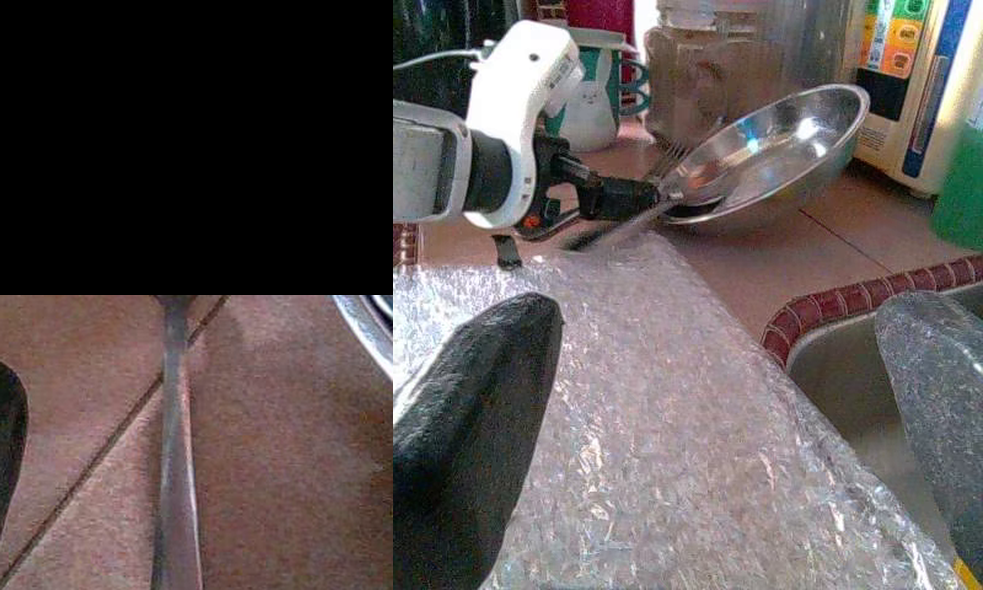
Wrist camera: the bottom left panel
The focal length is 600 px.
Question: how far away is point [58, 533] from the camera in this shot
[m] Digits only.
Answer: 0.115

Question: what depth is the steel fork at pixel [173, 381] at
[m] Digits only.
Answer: 0.131

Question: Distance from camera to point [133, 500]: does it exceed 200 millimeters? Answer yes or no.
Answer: no

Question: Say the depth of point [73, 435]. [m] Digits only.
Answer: 0.127

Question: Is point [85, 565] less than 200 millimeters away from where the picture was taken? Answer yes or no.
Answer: yes

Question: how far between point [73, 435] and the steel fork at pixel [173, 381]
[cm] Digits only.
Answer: 2.5

